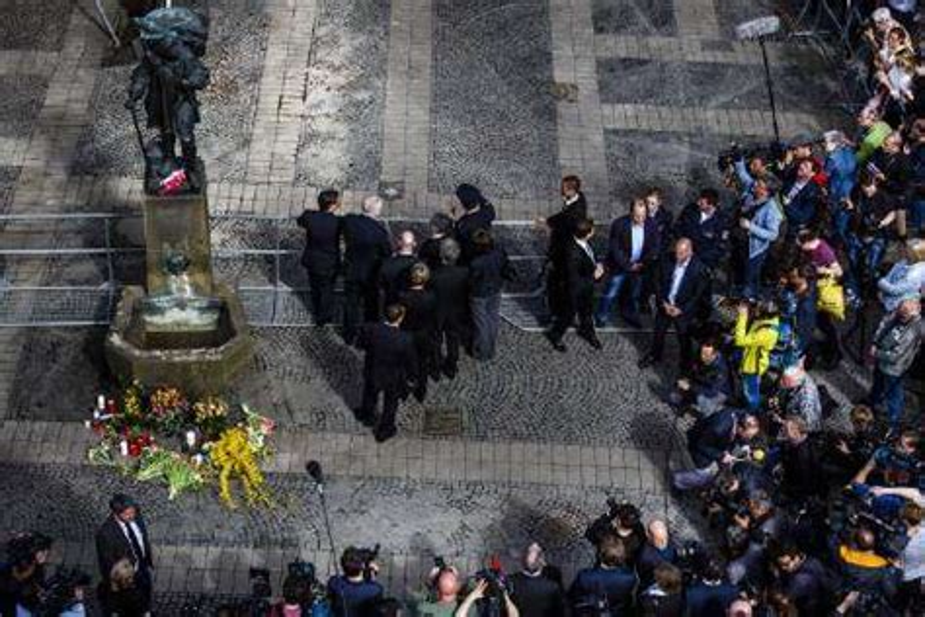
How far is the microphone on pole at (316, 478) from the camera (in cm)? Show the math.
Opposite edges: (307, 460), (323, 492)
True size: about 32.4 cm
Size in pixels = sqrt((323 - 307)^2 + (492 - 460)^2) = 36 px
Focal length: about 1500 px
Distance from the camera = focal length * true size / size in pixels = 1500 * 32.4 / 36 = 1350.0 cm
